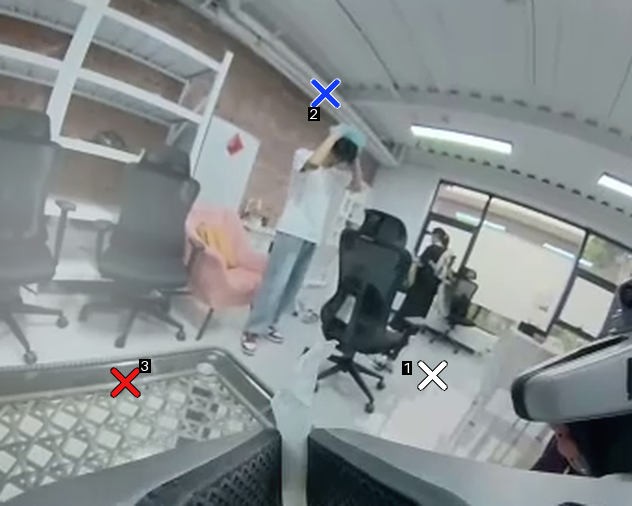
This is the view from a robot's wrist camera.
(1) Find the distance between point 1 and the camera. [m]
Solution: 2.45
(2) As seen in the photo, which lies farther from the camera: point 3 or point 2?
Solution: point 2
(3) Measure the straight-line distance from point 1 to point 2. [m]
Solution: 3.10
